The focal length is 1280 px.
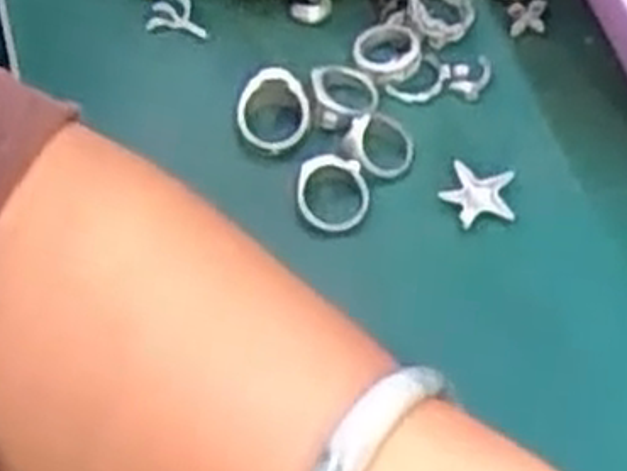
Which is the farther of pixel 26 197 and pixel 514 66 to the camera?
pixel 514 66

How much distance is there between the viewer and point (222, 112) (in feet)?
1.415

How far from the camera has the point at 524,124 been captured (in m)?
0.432

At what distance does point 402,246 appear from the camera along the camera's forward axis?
406 mm

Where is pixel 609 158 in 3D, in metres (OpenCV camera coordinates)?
(0.099, -0.026, 0.427)

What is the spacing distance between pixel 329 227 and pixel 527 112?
0.278 feet

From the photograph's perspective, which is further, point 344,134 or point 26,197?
point 344,134

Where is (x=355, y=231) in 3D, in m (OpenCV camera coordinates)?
(0.013, -0.001, 0.406)

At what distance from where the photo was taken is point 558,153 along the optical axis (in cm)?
42.5

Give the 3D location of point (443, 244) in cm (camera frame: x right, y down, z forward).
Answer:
(4.1, 0.3, 40.7)

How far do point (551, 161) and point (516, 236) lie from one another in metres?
0.032

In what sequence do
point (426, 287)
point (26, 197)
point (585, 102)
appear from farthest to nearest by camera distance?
point (585, 102) → point (426, 287) → point (26, 197)

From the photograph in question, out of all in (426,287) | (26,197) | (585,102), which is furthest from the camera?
(585,102)

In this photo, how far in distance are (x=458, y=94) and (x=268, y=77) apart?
2.65 inches

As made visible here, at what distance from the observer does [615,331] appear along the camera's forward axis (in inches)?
15.49

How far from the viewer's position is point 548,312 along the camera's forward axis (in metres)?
0.398

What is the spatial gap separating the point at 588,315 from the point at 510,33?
0.115 m

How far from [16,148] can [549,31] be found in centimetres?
21.5

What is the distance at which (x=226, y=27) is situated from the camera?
456 millimetres

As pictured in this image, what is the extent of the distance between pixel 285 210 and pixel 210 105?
0.050 meters

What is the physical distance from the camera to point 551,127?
1.418 feet

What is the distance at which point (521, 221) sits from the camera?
1.348 ft
